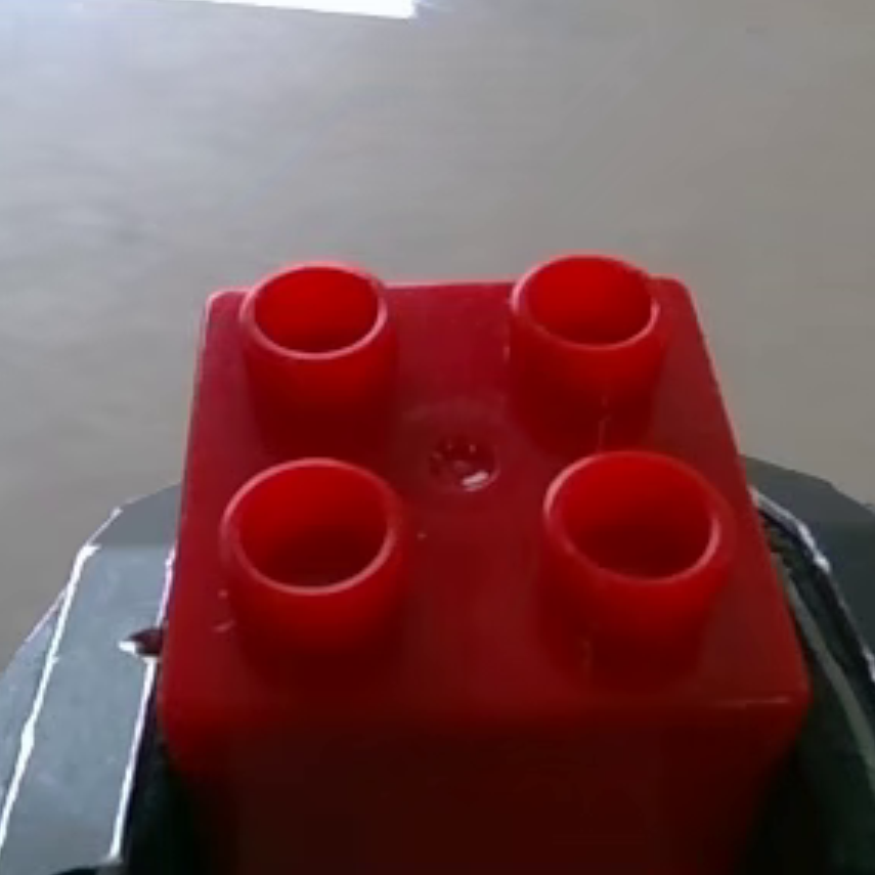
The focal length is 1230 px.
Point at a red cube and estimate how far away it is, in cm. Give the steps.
Position in the image: (486, 692)
Endpoints: (168, 630), (788, 615)
Apparent span = √((788 - 168)² + (630 - 615)²) = 620 px
Actual span ≈ 3.2 cm
Distance from the camera = focal length · actual span / apparent span = 1230 · 3.2 / 620 = 6.3 cm
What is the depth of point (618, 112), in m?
0.178
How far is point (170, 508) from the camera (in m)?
0.083
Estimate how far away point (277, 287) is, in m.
0.075
